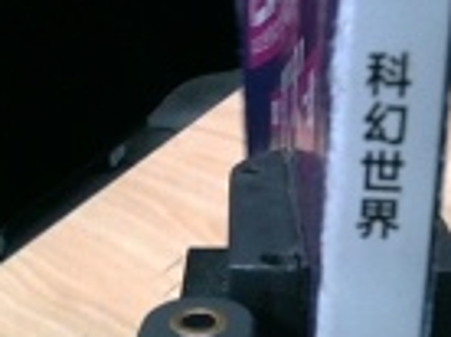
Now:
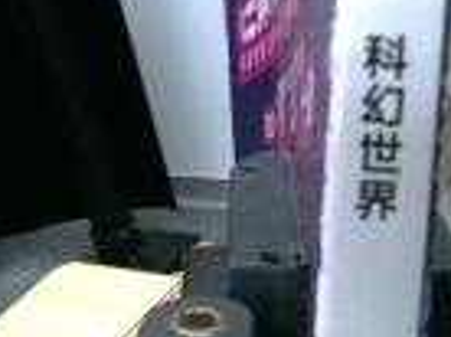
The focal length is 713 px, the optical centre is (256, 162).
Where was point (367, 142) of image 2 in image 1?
moved
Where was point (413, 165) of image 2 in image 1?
moved
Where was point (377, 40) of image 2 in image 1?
moved
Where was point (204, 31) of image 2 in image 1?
out of view
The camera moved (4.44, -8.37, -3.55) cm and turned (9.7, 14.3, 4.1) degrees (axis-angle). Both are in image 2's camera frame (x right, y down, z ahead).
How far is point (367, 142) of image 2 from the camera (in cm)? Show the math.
In image 1: it moved, so can't triangulate
Depth ≈ 5.8 cm
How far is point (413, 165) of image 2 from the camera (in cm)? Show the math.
In image 1: it moved, so can't triangulate
Depth ≈ 5.9 cm
